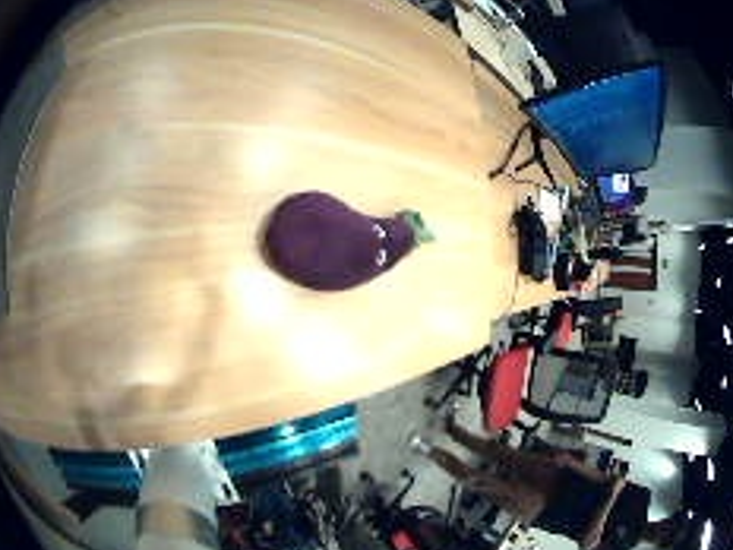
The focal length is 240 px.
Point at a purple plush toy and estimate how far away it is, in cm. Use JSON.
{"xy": [333, 241], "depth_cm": 19.1}
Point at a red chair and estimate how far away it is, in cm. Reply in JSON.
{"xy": [507, 387], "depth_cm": 112.7}
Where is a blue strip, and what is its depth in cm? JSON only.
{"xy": [295, 444], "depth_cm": 30.1}
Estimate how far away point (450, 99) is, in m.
0.372
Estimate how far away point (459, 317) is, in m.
0.411
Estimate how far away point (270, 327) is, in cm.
22.7
